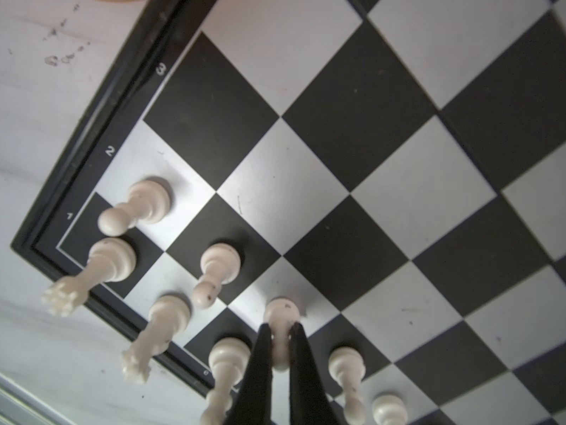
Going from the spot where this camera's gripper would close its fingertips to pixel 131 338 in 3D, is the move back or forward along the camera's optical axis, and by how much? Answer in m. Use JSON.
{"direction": "forward", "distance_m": 0.020}

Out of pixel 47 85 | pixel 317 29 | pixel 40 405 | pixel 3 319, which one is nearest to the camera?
pixel 317 29

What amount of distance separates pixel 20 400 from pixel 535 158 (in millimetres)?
332

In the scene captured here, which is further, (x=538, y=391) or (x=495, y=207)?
(x=538, y=391)

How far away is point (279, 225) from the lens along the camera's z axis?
0.306ft

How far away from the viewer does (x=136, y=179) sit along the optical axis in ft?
0.296

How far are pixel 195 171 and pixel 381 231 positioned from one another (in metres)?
0.074

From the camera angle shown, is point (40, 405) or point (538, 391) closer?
point (538, 391)

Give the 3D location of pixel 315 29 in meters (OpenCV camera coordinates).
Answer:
(0.010, -0.052, 0.071)

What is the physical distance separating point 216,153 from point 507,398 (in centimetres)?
16.5

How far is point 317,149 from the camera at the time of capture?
83mm

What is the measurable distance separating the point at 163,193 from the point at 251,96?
1.85 inches

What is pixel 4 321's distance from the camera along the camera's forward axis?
152 mm

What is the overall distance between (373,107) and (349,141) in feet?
0.040

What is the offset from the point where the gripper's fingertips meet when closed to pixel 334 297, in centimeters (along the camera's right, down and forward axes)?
(2.5, -1.3, 0.6)

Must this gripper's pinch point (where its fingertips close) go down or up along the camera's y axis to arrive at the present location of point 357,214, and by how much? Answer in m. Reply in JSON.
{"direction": "up", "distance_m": 0.046}

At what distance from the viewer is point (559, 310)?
0.324ft

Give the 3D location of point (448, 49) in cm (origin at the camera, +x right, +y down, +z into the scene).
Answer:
(5.0, -4.6, 7.1)

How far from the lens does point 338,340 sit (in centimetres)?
11.0

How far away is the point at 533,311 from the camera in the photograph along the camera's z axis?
0.326 ft

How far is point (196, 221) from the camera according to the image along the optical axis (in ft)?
0.311

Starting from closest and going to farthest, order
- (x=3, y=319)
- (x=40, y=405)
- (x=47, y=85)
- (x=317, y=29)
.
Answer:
(x=317, y=29) → (x=47, y=85) → (x=3, y=319) → (x=40, y=405)

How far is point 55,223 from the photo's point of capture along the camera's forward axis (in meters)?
0.099

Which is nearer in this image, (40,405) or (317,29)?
(317,29)

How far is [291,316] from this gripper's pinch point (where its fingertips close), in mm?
10

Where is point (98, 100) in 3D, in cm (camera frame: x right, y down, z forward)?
(-6.4, -3.6, 7.9)

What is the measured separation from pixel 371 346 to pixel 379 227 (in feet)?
0.180
